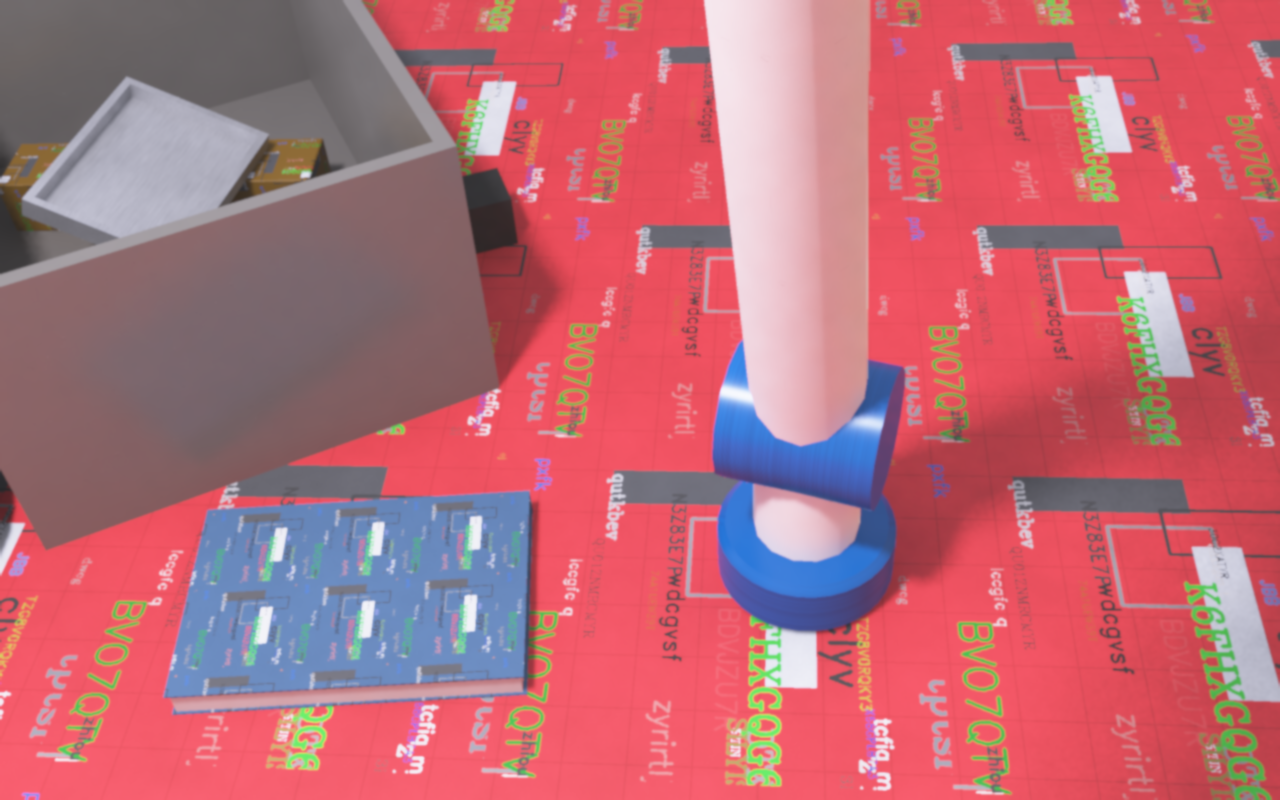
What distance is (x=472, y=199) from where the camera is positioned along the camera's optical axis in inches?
35.90

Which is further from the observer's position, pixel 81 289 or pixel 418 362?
pixel 418 362

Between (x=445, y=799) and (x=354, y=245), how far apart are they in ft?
0.904

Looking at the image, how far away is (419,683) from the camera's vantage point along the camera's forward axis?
0.684 meters

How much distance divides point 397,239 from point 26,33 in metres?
0.399

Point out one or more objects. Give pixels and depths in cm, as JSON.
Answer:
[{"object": "block", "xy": [489, 211], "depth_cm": 91.1}]

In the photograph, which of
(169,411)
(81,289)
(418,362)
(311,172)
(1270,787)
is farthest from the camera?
(311,172)

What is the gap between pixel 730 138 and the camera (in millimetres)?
493

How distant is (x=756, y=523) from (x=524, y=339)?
22.7cm

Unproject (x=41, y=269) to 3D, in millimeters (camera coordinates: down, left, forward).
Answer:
(-60, 276, 672)

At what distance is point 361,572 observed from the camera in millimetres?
733

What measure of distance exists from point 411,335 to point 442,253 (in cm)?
5.4

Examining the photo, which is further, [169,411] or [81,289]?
[169,411]

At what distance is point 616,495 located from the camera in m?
0.780

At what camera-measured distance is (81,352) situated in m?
0.706

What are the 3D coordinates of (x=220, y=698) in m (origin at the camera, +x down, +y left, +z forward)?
(0.142, 0.199, 0.691)

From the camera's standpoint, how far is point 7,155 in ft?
3.343

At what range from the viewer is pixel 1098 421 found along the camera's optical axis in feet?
2.616
